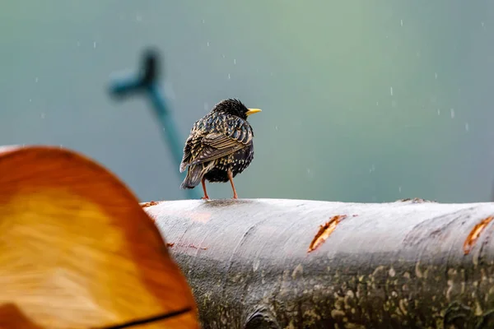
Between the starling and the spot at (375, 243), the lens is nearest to the spot at (375, 243).
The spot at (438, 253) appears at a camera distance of 119.4 cm.
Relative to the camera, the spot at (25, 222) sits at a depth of 105.2 cm.
